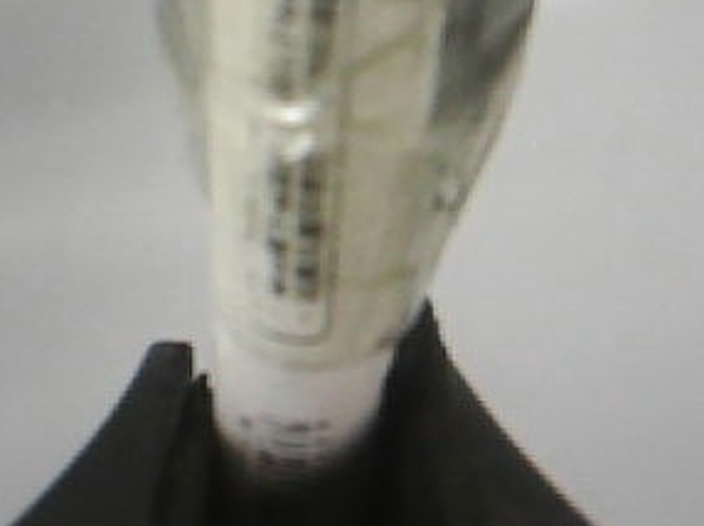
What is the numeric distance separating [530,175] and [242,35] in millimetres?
140

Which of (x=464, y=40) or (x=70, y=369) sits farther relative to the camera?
(x=70, y=369)

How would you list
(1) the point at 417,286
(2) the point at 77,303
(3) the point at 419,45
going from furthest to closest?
(2) the point at 77,303 → (1) the point at 417,286 → (3) the point at 419,45

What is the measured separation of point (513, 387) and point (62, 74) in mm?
129

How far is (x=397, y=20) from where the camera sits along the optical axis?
7.8 cm

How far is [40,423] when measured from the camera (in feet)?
0.790

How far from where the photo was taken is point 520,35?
165 mm

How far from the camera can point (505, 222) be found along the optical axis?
0.729ft

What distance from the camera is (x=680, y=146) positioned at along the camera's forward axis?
0.216 m

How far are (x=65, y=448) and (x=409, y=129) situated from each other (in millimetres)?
183

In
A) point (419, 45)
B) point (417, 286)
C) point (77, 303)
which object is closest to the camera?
point (419, 45)

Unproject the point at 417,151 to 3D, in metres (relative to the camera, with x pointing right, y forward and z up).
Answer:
(0.005, 0.087, 0.008)

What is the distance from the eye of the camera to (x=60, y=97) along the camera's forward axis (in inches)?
7.09

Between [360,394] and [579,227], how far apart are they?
0.132 metres

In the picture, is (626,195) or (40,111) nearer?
(40,111)

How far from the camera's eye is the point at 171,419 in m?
0.104

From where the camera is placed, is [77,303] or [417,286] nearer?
[417,286]

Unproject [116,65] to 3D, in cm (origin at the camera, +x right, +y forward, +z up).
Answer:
(-3.5, 17.8, 3.0)

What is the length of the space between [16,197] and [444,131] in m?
0.122

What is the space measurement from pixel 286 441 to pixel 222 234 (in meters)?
0.022

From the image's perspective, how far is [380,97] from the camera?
0.081 m

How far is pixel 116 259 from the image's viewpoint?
0.209 m

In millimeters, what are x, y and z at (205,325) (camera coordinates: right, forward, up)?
(-27, 227, -12)
